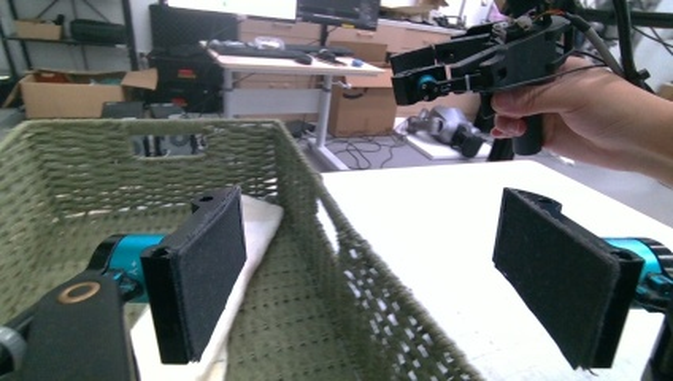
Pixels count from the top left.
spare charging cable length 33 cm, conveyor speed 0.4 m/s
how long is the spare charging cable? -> The spare charging cable is 33 cm long.
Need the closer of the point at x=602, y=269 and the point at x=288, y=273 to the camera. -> point at x=602, y=269
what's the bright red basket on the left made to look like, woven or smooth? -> It's green, not red, and woven.
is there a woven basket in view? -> Yes, there is.
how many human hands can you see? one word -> One
